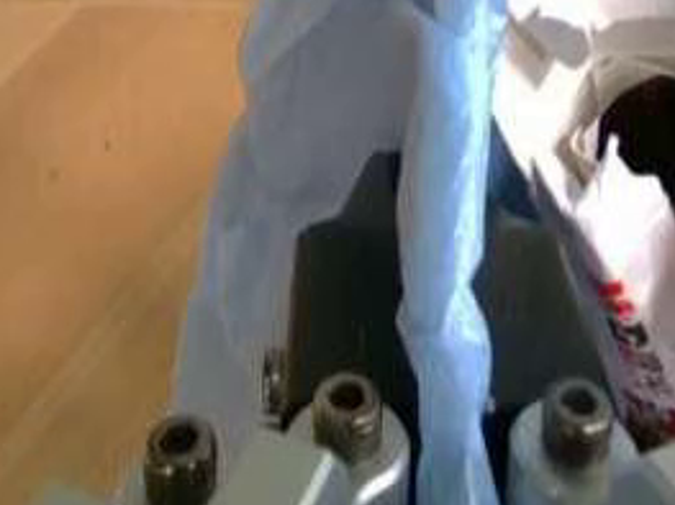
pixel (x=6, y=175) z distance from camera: 50 centimeters
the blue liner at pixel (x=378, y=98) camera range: 12 centimeters
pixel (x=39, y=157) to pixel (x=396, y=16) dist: 44 centimeters
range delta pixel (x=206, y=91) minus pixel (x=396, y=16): 44 centimeters
